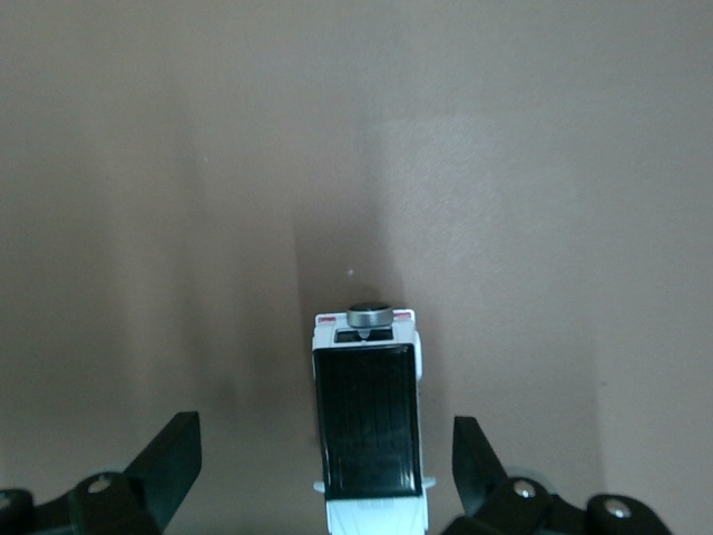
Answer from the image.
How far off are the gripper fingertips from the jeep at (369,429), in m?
0.024
